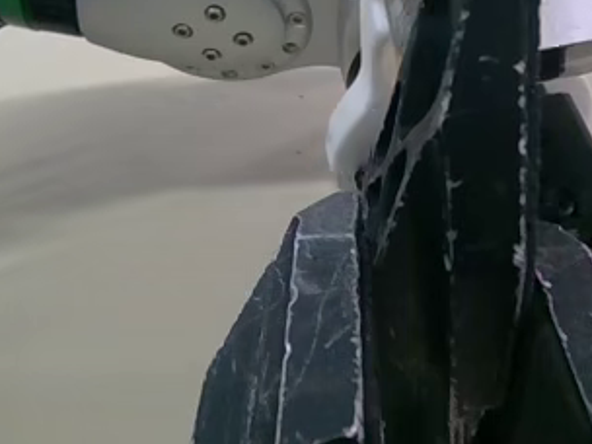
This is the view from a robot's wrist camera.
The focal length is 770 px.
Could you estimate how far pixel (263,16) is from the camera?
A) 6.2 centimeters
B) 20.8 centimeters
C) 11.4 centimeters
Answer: B
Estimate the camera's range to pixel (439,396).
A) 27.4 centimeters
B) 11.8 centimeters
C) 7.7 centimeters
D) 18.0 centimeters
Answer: C
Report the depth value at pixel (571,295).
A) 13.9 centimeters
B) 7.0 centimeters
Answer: B
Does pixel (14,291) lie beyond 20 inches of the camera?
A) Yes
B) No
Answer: B
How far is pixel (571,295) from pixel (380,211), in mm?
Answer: 20 millimeters
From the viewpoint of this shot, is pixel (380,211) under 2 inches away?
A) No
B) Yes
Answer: A
